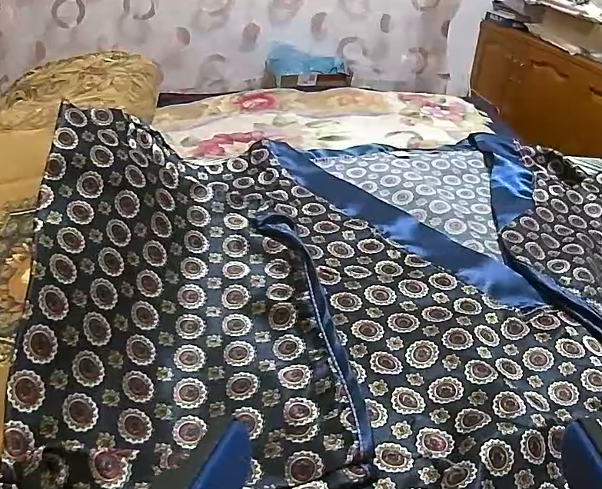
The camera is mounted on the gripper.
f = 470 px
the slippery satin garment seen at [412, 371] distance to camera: 20.4 centimeters
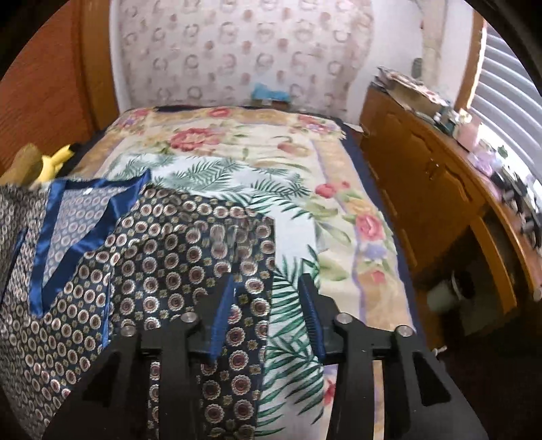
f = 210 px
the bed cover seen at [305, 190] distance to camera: 68.0 centimeters
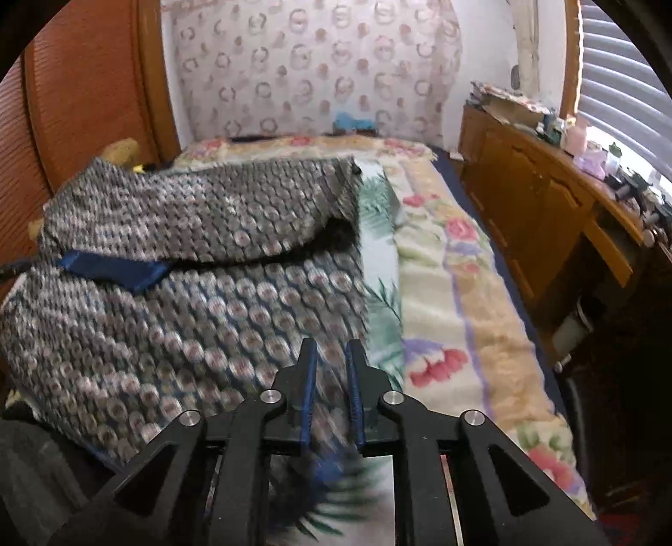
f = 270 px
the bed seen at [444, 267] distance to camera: 60.3 centimeters
